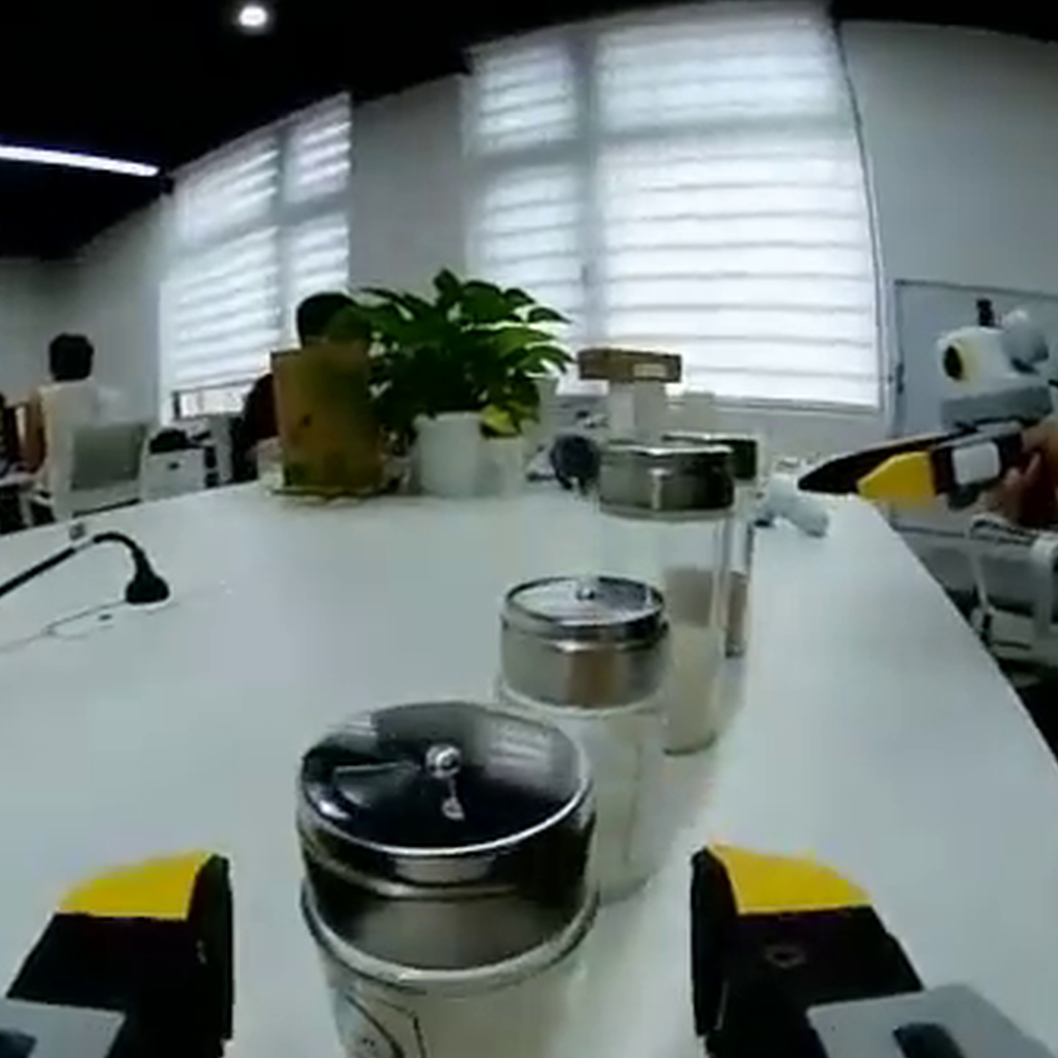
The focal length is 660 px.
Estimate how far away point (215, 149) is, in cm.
324.2
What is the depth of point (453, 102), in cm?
248.7
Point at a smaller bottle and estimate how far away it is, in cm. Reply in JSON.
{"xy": [582, 638], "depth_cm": 15.0}
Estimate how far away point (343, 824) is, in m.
0.081
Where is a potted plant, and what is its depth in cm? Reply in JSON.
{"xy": [463, 356], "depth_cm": 94.6}
